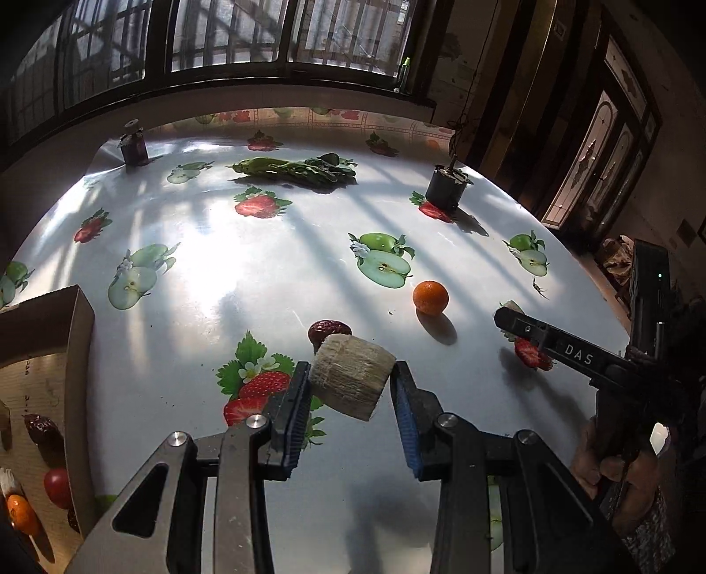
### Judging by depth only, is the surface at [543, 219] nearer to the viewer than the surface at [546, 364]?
No

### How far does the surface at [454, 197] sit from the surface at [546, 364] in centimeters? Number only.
29.0

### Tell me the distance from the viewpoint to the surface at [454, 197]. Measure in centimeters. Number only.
39.8

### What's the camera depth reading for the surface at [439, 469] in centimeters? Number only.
6.5

